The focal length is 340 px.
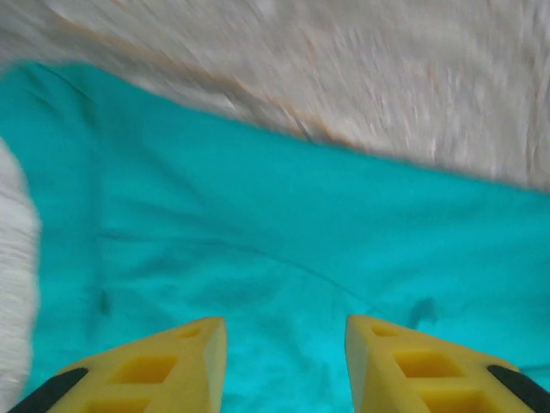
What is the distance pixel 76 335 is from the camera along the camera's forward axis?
17.2 centimetres

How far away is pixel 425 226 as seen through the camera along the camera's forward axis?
0.196 meters

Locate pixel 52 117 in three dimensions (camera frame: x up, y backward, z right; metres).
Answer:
(0.038, -0.142, -0.096)

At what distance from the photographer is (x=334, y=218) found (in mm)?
182

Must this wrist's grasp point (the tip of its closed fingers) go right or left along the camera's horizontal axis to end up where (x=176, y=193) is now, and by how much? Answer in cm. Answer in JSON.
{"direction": "left", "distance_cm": 5.1}

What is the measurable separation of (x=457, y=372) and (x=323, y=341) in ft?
0.493

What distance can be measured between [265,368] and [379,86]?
169 millimetres

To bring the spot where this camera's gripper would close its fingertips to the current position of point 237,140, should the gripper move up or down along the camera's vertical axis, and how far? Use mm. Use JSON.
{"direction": "up", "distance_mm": 67}

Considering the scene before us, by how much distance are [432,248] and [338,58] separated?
121 millimetres

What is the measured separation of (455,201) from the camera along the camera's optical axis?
19.7 centimetres

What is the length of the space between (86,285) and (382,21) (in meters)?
0.195

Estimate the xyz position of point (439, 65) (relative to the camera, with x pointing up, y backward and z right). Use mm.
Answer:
(74, -175, 84)

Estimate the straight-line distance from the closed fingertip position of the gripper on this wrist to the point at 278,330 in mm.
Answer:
107

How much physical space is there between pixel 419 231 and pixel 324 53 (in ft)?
0.366

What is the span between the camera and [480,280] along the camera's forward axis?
21.7 cm

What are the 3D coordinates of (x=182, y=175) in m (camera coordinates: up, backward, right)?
(0.015, -0.160, -0.046)

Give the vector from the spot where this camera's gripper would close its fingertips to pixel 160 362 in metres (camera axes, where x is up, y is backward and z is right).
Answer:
(0.002, 0.022, -0.027)

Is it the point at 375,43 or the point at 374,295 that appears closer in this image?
the point at 375,43

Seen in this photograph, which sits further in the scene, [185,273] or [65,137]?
[185,273]

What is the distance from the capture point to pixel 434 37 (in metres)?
0.170

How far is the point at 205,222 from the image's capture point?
0.169 meters

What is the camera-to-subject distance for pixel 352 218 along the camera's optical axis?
0.605 feet

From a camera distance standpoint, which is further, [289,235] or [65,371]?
[289,235]

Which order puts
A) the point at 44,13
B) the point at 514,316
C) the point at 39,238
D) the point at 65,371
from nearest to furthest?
1. the point at 65,371
2. the point at 44,13
3. the point at 39,238
4. the point at 514,316

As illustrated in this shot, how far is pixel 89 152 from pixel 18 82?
0.037m

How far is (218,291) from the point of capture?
7.09 inches

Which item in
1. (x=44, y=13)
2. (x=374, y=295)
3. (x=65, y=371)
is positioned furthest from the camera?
(x=374, y=295)
